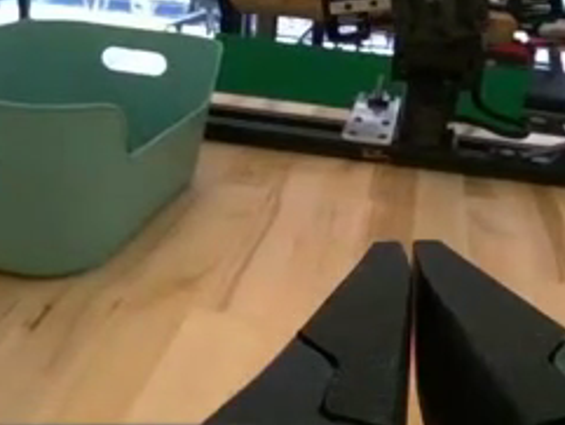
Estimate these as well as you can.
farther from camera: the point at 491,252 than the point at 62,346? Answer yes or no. yes
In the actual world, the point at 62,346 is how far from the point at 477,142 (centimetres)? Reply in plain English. About 49.1 cm, straight-line.
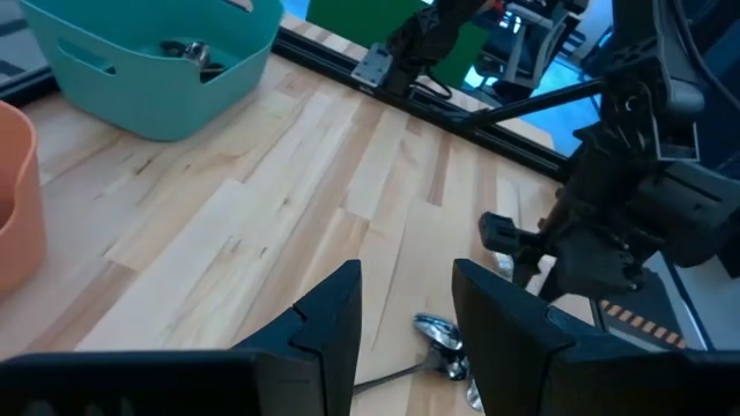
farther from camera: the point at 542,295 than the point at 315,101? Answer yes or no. no
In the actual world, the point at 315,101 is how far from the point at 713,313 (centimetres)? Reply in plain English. About 252.8 cm, straight-line.
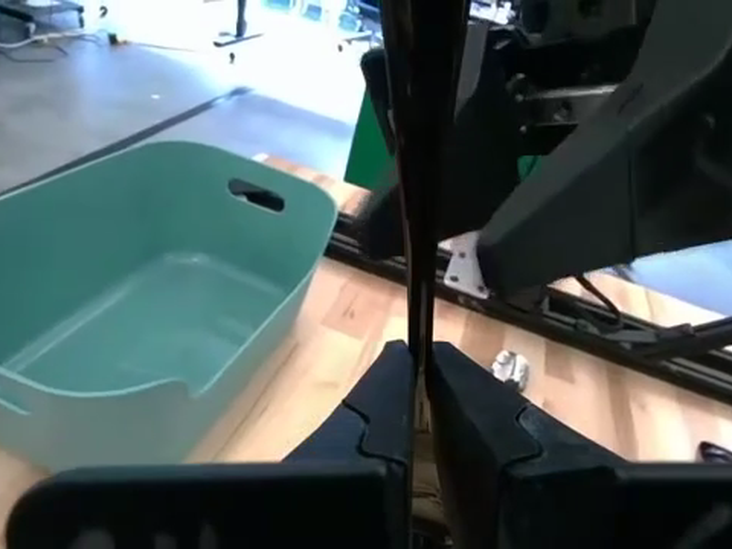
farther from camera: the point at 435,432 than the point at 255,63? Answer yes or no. no
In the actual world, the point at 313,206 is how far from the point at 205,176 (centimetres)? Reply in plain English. About 11.1 cm, straight-line.
